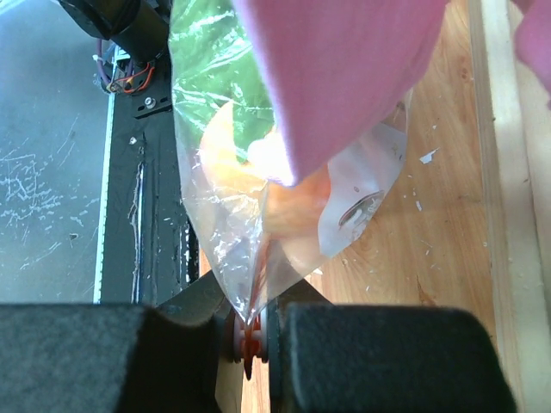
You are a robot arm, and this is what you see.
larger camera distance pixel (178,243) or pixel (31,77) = pixel (31,77)
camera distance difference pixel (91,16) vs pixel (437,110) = 4.8 cm
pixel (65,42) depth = 53.9 cm
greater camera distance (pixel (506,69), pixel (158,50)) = pixel (158,50)
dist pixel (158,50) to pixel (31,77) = 29.4 cm
